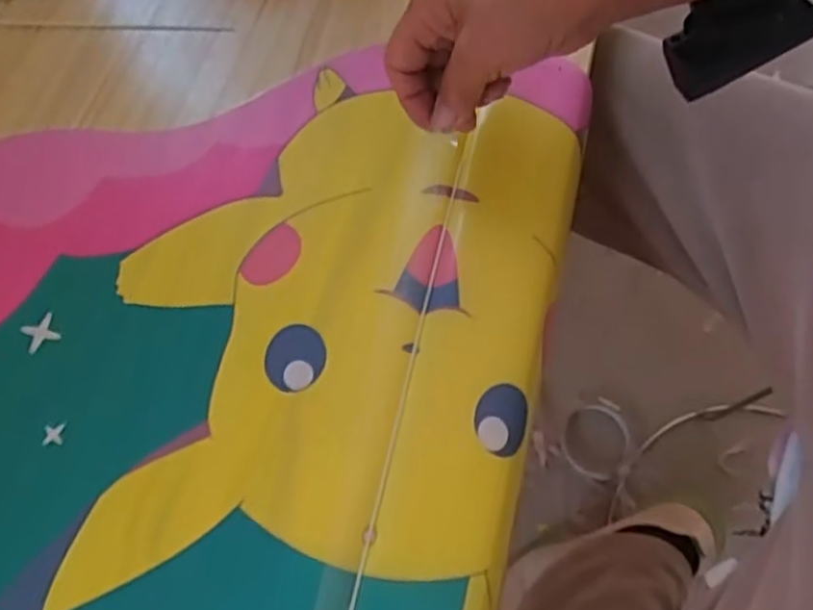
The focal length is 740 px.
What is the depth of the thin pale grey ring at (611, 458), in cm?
86.0
